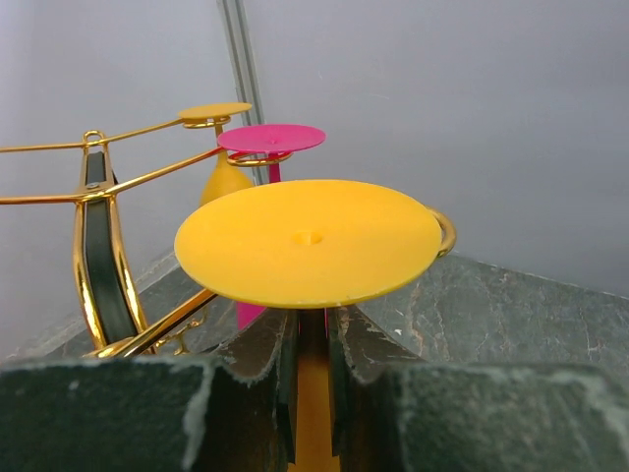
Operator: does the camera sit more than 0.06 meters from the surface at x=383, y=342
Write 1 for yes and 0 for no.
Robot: 1
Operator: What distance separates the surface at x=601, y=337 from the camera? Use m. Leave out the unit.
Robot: 0.430
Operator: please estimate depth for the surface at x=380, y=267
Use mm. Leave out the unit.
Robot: 91
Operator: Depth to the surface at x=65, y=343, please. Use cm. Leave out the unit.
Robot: 51.7
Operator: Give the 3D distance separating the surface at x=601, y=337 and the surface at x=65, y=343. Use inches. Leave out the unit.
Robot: 26.5
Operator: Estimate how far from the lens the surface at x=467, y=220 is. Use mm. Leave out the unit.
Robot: 606
